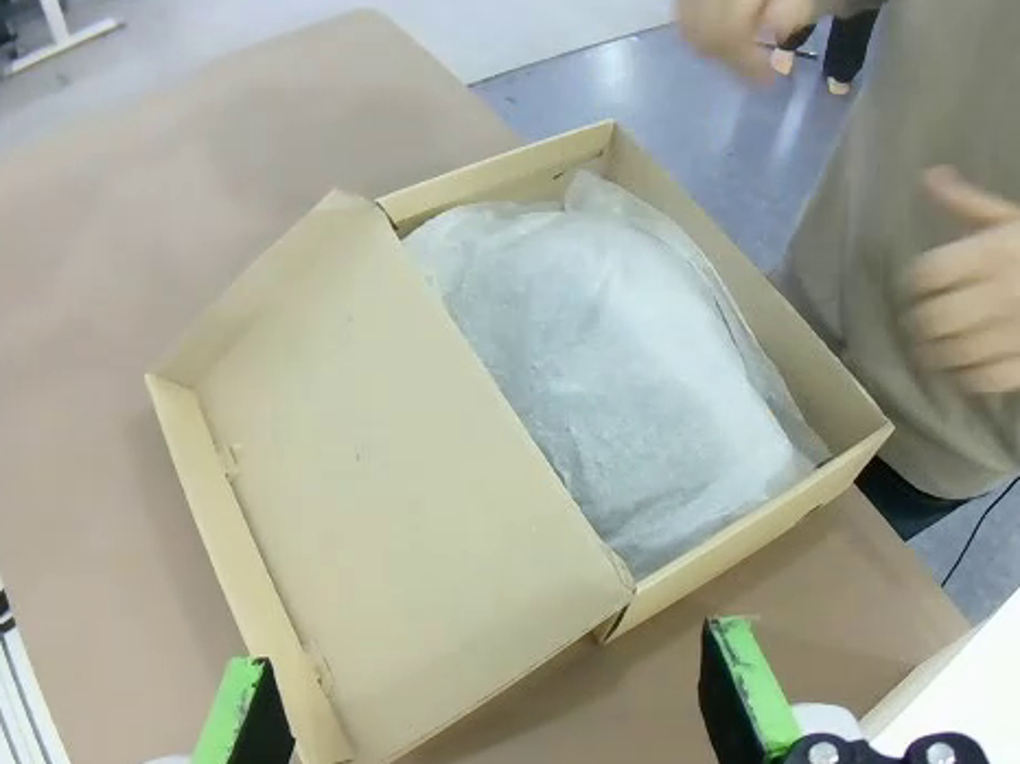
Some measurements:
the box width estimate (meters): 0.43
